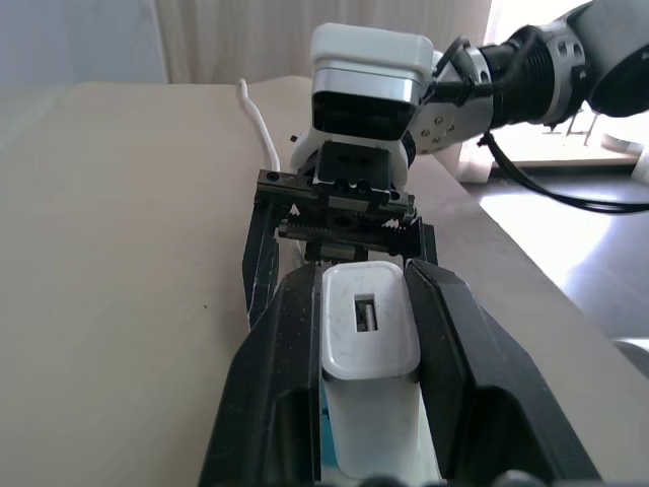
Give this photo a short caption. Robot gripper holding a white charger
What's the z-distance of the point at [417, 71] from the camera? No need to be exact. About 15 cm.
What's the range from the camera to the point at [337, 391]? No need to be exact. About 8 cm.
Camera distance of the small white rectangular charger @ [371, 338]? No need to be exact. About 8 cm.
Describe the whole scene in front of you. Your dark gripper jaws are around a white charger with a USB port on its top face. Beyond it, another robot arm with a black gripper and a white housing reaches in over a pale table, with a white cable lying behind it. A curtain and a brightly lit floor are visible in the background.
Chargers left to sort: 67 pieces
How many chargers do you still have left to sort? I have 67 pieces left to sort.
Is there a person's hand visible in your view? No, there is no person's hand in view.
How far away does the point at [453, 352] sit from the point where this was shot? No need to be exact. About 6 cm.
